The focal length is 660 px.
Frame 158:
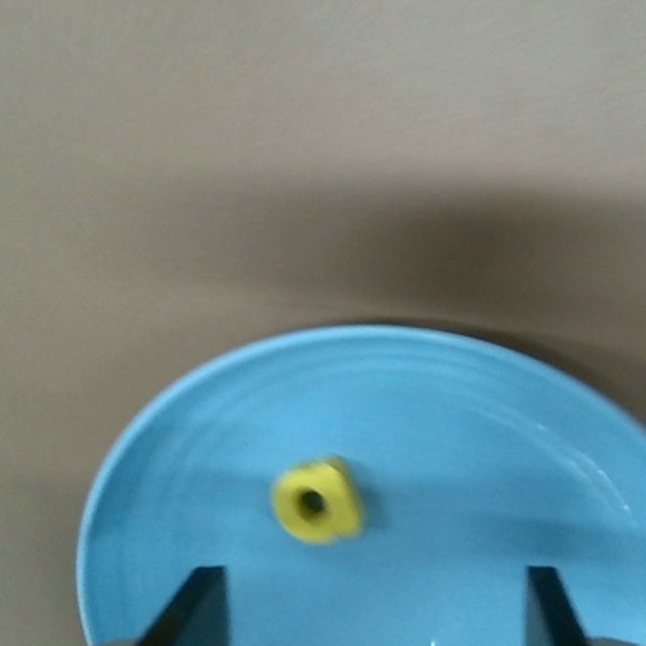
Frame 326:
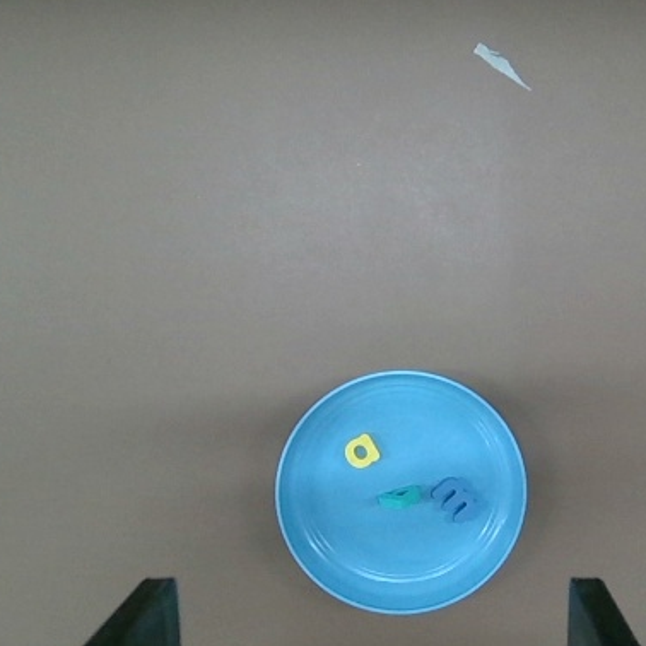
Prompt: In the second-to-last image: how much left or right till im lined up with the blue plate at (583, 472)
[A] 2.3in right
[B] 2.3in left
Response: [A] 2.3in right

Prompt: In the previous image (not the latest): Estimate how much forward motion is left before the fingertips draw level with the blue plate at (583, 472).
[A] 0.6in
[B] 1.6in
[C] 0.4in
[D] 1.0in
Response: [D] 1.0in

